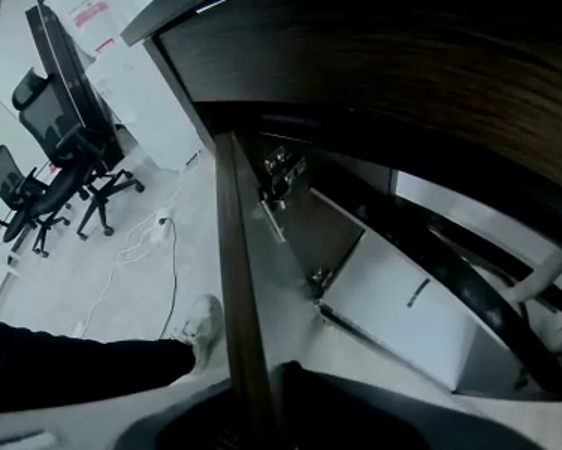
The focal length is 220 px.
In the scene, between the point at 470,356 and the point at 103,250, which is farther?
the point at 103,250

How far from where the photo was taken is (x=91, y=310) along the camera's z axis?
0.975m

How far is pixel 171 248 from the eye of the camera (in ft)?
3.452

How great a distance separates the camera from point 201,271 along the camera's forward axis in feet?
3.059

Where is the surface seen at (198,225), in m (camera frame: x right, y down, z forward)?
(-0.416, -0.007, 1.098)

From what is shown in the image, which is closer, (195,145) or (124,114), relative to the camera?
(124,114)

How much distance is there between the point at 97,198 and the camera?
1.314 metres

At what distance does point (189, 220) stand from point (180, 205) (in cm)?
15.8

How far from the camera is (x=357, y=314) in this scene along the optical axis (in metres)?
0.458

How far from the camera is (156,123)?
115.3cm

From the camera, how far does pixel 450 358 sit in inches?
13.52

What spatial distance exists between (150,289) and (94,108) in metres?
1.713

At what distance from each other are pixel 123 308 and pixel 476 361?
4.389ft

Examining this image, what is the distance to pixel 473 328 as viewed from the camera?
14.10 inches

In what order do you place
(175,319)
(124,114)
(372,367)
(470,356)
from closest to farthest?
(470,356)
(372,367)
(175,319)
(124,114)

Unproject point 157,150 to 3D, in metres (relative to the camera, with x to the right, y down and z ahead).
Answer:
(-0.745, -0.477, 1.278)

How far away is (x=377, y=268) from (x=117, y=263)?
1.325 m

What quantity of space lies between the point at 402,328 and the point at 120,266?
53.17 inches

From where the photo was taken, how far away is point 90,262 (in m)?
1.204

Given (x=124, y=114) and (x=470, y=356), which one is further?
(x=124, y=114)

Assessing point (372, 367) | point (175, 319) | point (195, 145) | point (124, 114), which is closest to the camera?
point (372, 367)

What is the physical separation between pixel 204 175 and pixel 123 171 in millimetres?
794

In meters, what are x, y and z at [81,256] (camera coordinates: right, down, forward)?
(-1.414, 0.169, 1.274)
